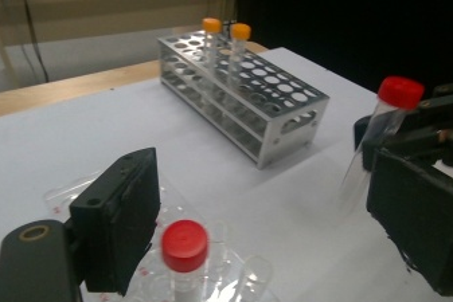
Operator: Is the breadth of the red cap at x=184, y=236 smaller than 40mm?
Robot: yes
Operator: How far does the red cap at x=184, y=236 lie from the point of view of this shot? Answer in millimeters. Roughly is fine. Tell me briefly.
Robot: The depth of the red cap at x=184, y=236 is 126mm.
